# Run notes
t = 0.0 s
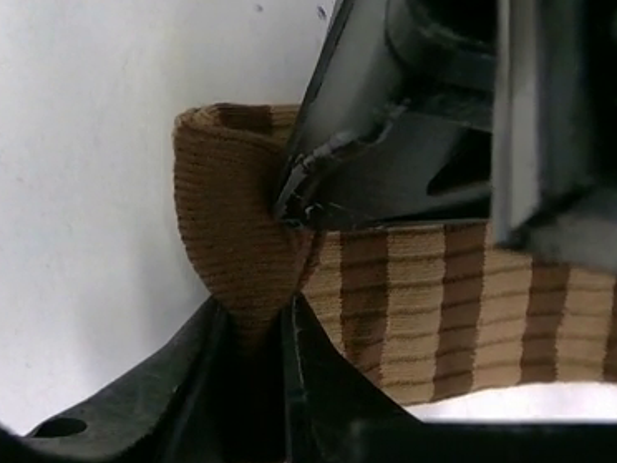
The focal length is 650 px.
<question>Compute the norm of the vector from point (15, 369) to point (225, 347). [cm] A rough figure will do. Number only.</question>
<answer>6</answer>
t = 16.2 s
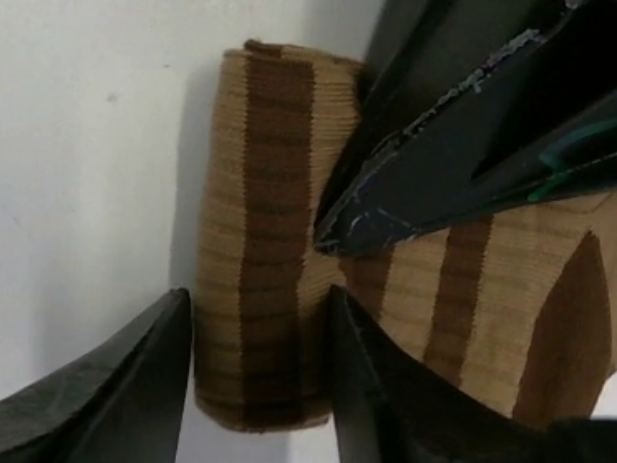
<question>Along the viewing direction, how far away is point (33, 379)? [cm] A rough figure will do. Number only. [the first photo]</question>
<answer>14</answer>
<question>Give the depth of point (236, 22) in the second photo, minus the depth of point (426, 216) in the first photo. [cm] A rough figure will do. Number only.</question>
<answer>2</answer>
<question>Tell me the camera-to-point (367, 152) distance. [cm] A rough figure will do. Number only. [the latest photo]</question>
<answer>13</answer>
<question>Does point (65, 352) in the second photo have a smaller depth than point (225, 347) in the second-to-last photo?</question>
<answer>No</answer>
